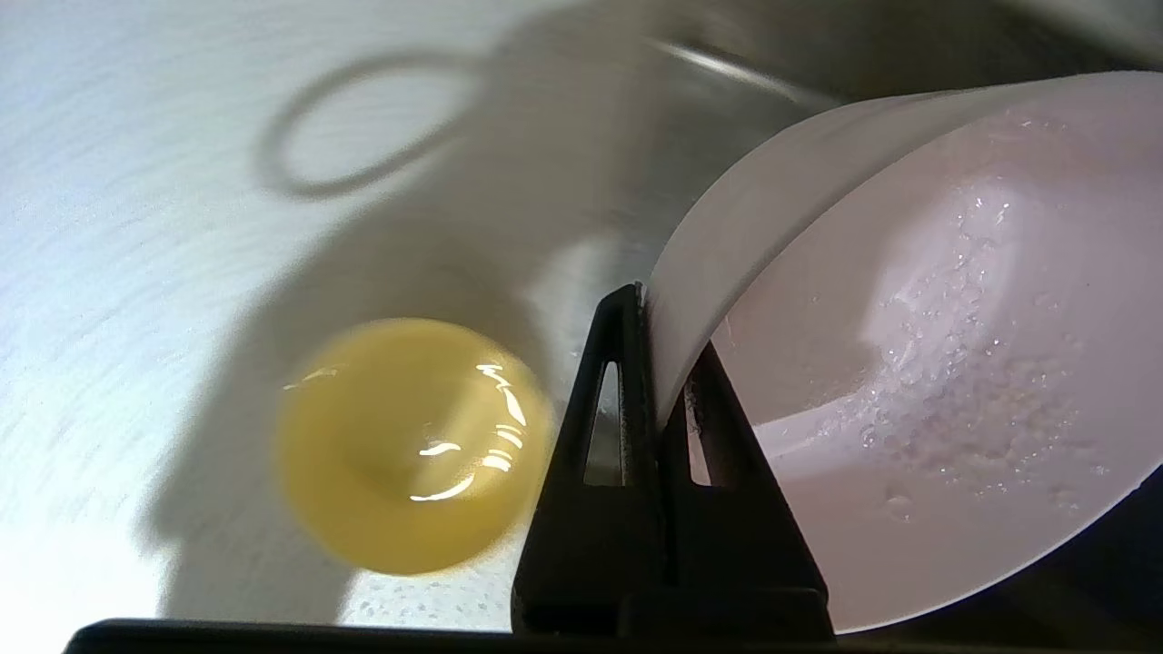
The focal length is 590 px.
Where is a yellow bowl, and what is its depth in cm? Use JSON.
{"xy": [408, 446], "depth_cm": 30.6}
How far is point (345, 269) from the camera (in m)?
0.290
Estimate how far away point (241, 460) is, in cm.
29.3
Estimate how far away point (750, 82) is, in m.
0.329
